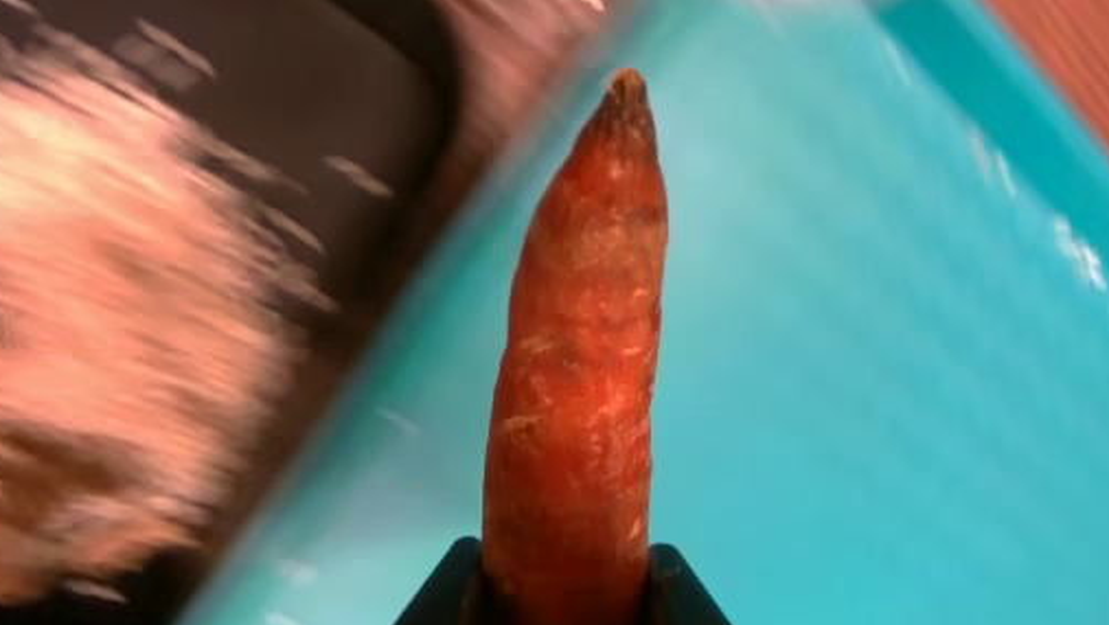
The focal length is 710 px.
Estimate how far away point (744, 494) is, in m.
0.227
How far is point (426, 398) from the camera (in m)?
0.193
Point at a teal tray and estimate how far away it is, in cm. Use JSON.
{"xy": [961, 395], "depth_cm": 23.3}
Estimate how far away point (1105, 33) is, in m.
0.206
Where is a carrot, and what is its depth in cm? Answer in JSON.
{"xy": [566, 533], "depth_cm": 8.0}
